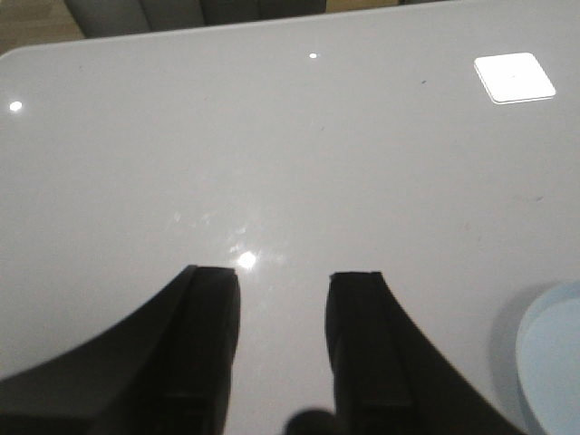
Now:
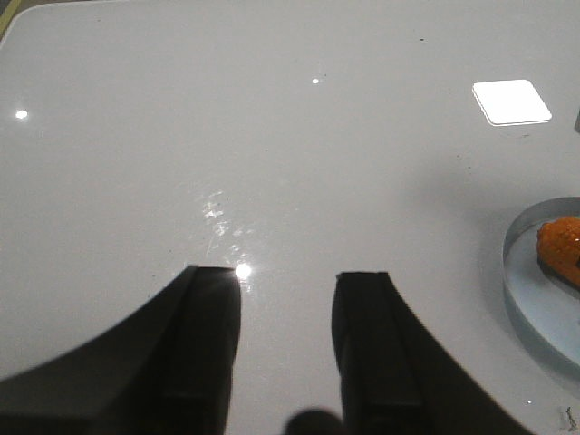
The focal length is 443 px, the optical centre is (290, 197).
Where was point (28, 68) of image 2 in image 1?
[4, 121]
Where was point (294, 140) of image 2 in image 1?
[288, 204]
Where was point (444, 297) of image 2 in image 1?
hidden
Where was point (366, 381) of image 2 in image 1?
on the gripper
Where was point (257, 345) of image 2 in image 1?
out of view
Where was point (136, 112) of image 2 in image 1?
[120, 174]
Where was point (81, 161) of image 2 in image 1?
[63, 237]
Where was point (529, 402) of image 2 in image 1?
out of view
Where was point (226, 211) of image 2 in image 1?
hidden
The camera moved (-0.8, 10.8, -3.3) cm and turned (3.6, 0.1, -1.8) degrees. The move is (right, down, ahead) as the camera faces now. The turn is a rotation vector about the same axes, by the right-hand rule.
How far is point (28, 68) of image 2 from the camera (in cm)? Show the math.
In image 1: (4, 121)
Lens distortion: small
With the camera's turn undone = (4, 121) rotated by (-3.6, -0.1, 1.8) degrees = (8, 140)
Parallax in y = 140 - 68 = 72 px
Pixels from centre = 140 - 197 = -57 px
Depth = (focal length × move down - pixels from centre × move ahead) / parallax = (443 × 10.8 - (-57) × (-3.3)) / 72 = (4784.4 - 188.1) / 72 = 4596.3 / 72 = 63.8 cm
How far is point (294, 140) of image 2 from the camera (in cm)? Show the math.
In image 1: (288, 204)
Lens distortion: small
With the camera's turn undone = (288, 204) rotated by (-3.6, -0.1, 1.8) degrees = (287, 232)
Parallax in y = 232 - 140 = 92 px
Pixels from centre = 232 - 197 = 35 px
Depth = (focal length × move down - pixels from centre × move ahead) / parallax = (443 × 10.8 - 35 × (-3.3)) / 92 = (4784.4 - (-115.5)) / 92 = 4899.9 / 92 = 53.3 cm
